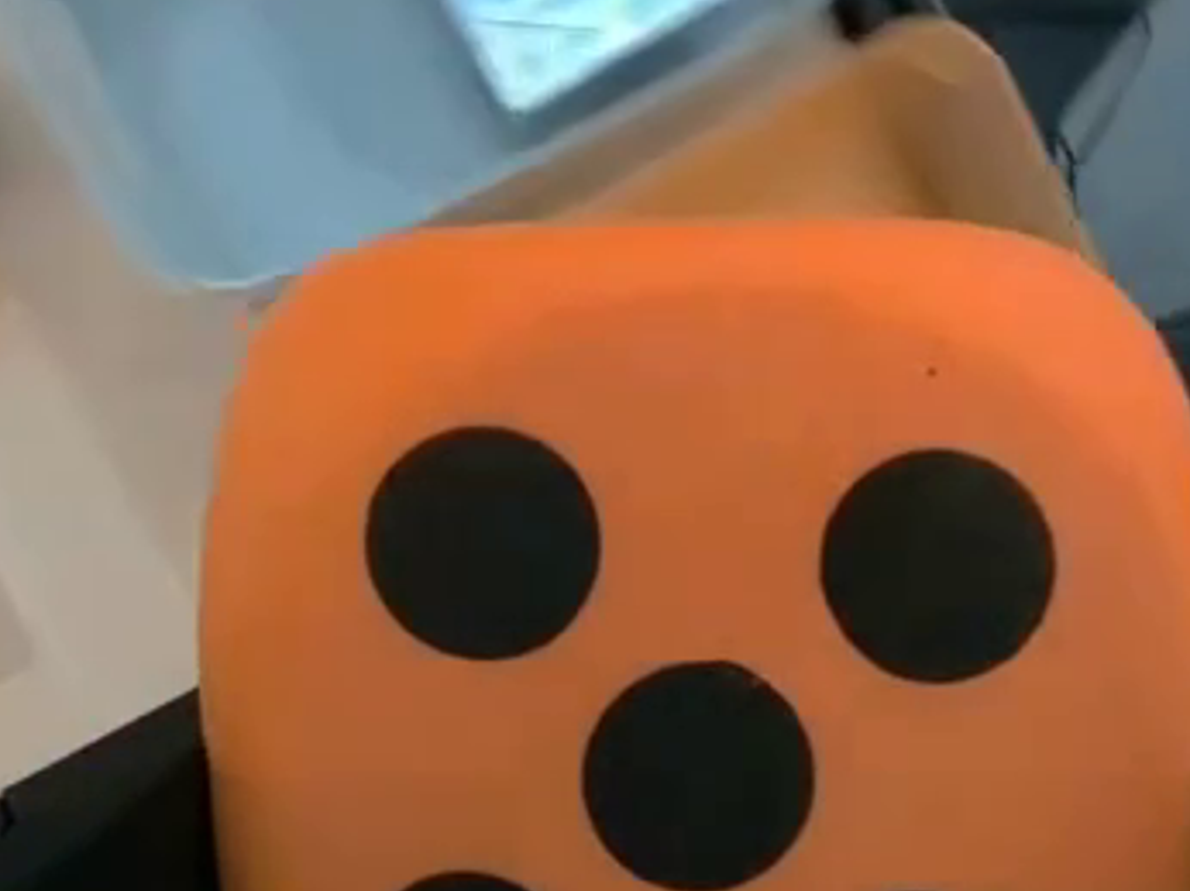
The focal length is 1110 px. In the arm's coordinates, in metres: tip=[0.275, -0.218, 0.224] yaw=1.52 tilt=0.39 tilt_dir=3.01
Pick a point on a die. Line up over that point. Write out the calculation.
Die: at (720, 572)
Spot straight below the gripper: (689, 704)
Offset right in the picture ≈ -0.003 m
Offset up in the picture ≈ 0.014 m
Picture right, in the arm's axes = (cos(yaw), sin(yaw)) = (cos(1.52), sin(1.52)) = (0.051, 0.999)
Picture up, in the arm's axes = (-sin(yaw), cos(yaw)) = (-0.999, 0.051)
Move = offset right * picture right + offset up * picture up = -0.003 * (0.051, 0.999) + 0.014 * (-0.999, 0.051) = (-0.014, -0.002) m
Goal = tip + move = (0.275, -0.218) + (-0.014, -0.002) = (0.261, -0.220) m
Distance to move = sqrt((-0.014)^2 + (-0.002)^2) = 0.014 m
Already lined up (within 0.02 m)? 0.014 < 0.02, so yes
